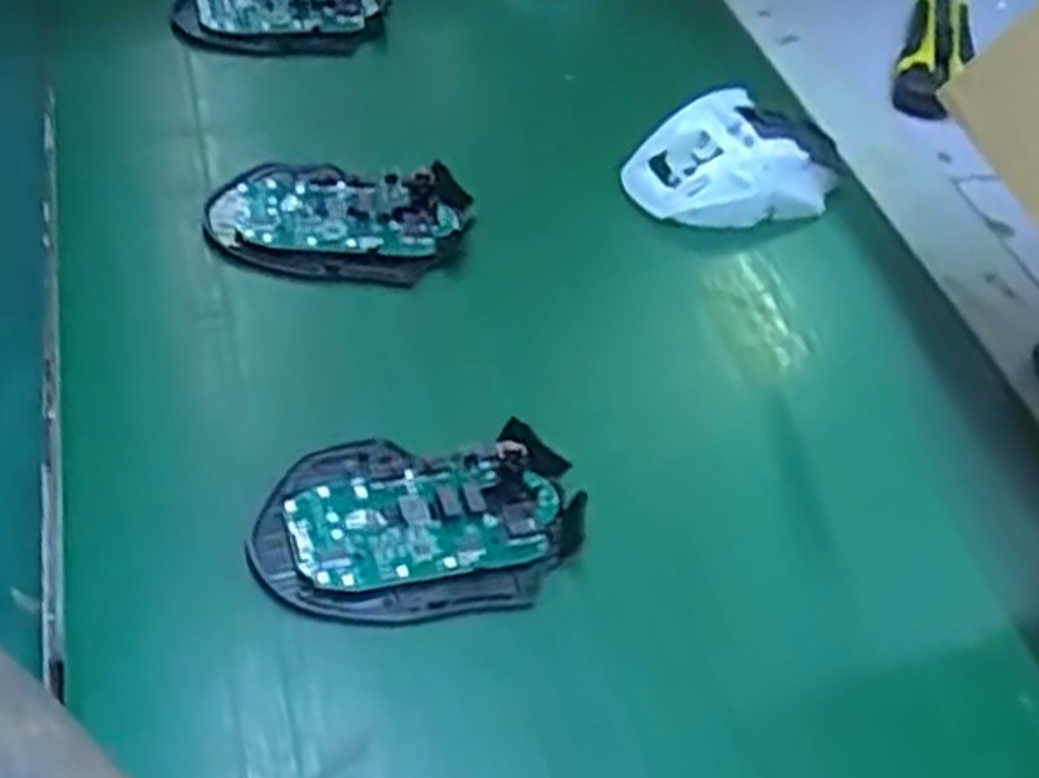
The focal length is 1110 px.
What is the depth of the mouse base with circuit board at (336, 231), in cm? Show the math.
Edge pixels: (202, 227), (471, 222)
True span ≈ 12.3 cm
Span in the image = √((471 - 202)² + (227 - 222)²) = 269 px
Depth = focal length · true span / span in the image = 1110 · 12.3 / 269 = 50.8 cm
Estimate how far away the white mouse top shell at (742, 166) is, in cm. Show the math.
Edge pixels: (620, 170), (838, 159)
True span ≈ 10.7 cm
Span in the image = √((838 - 620)² + (170 - 159)²) = 218 px
Depth = focal length · true span / span in the image = 1110 · 10.7 / 218 = 54.5 cm
